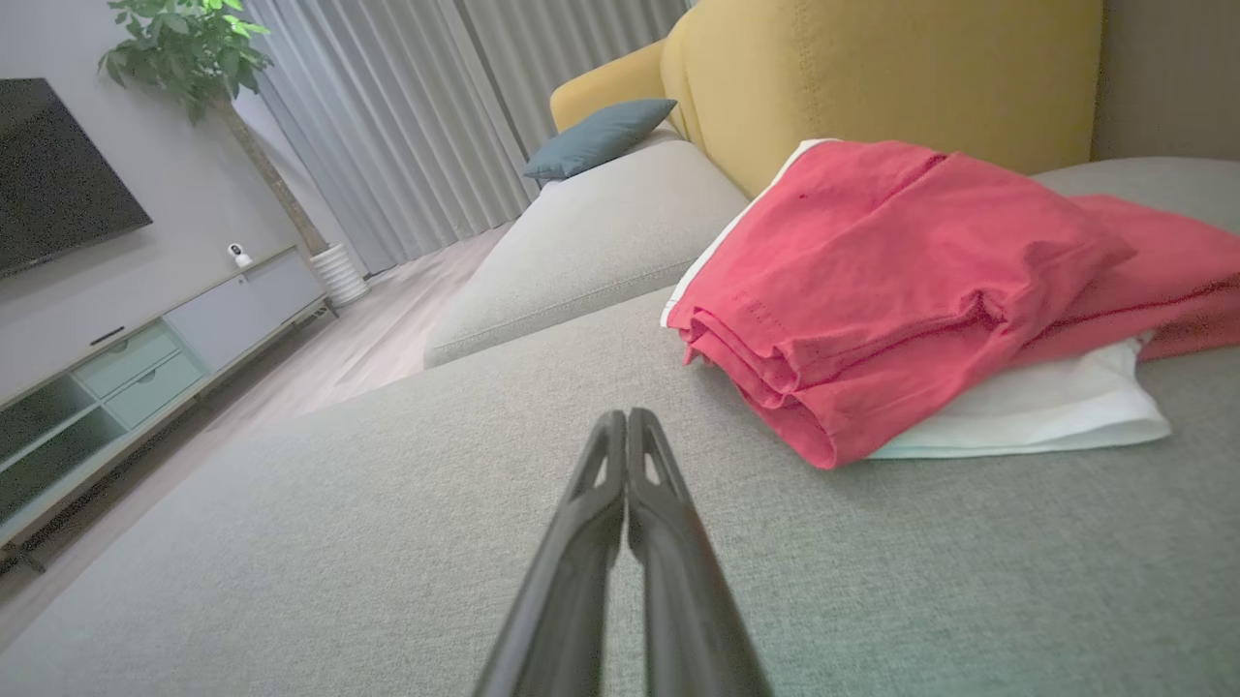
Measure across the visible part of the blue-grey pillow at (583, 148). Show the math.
Real size ≈ 54.6 cm
Edge pixels: (533, 179), (665, 99)
Size in pixels = √((665 - 533)² + (179 - 99)²) = 154 px
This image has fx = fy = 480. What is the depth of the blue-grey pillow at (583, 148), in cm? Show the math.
Depth = focal length × real size / size in pixels = 480 × 54.6 / 154 = 170.2 cm
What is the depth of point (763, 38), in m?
0.502
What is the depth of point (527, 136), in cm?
346.3
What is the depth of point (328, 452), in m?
0.399
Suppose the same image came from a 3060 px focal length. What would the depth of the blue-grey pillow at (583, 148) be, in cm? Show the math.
Depth = focal length × real size / size in pixels = 3060 × 54.6 / 154 = 1084.9 cm
